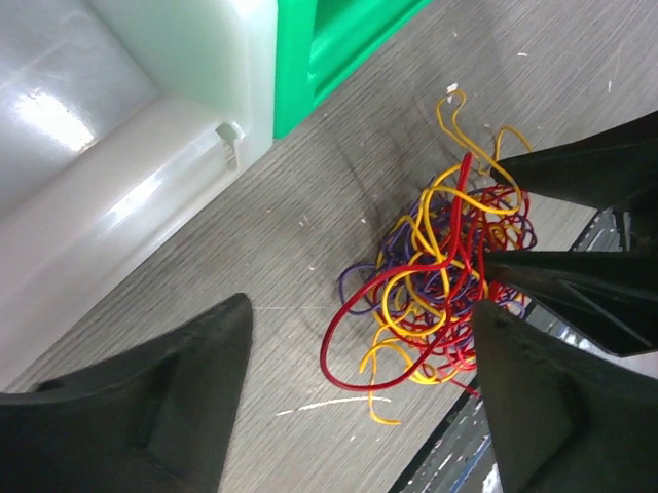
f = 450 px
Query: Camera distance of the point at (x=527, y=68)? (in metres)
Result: 0.258 metres
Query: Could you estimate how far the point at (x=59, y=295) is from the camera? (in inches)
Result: 4.4 inches
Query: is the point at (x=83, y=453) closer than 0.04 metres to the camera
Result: no
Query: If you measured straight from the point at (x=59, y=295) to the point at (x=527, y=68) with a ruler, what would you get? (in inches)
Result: 10.4 inches
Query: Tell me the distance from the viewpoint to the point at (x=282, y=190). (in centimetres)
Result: 18.5 centimetres
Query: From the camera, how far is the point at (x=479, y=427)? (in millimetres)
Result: 340 millimetres
